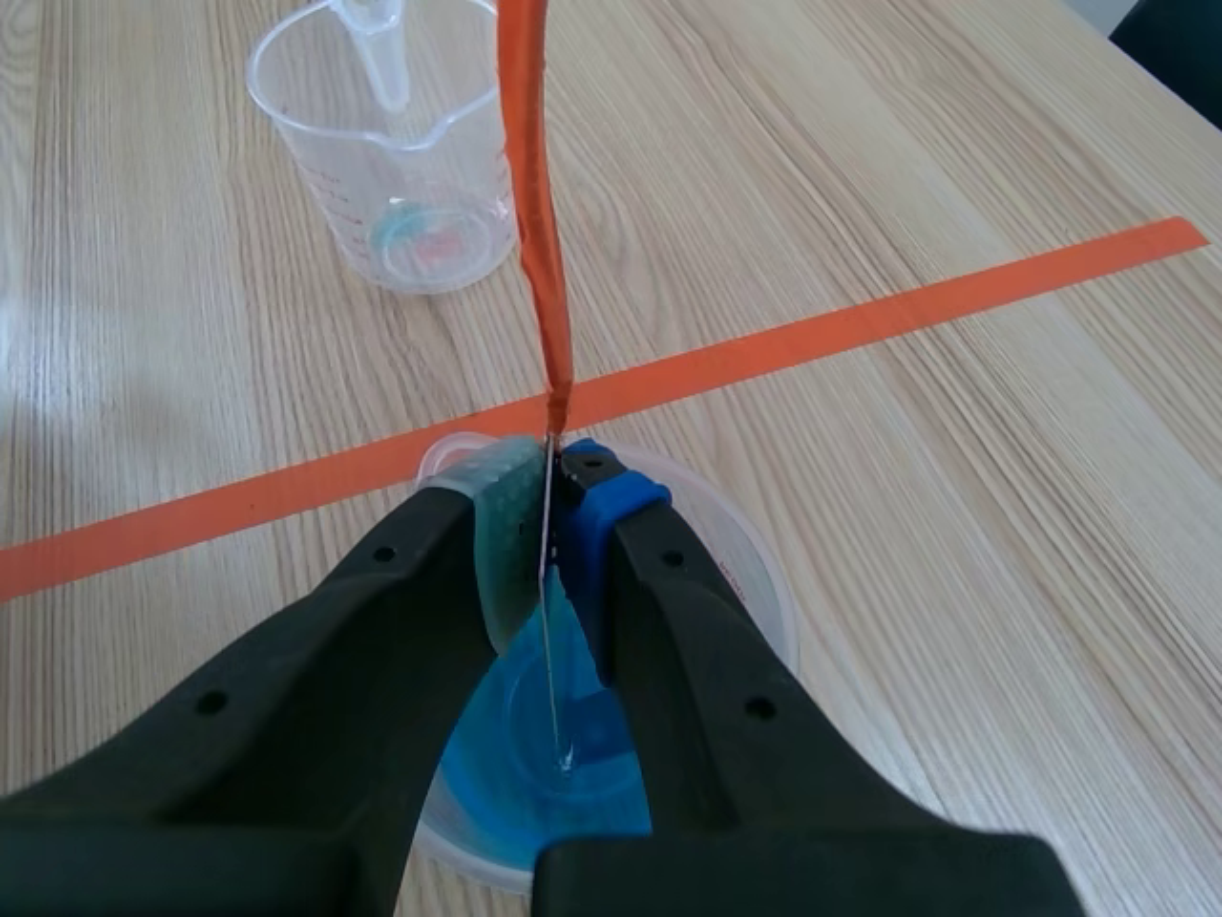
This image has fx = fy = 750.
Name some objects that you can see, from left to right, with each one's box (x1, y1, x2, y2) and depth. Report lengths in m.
1. orange tape strip: [0, 218, 1209, 602]; 0.264 m
2. clear plastic measuring cup: [246, 0, 516, 294]; 0.314 m
3. clear plastic bowl: [416, 434, 798, 894]; 0.207 m
4. clear plastic measuring cup: [416, 434, 798, 894]; 0.200 m

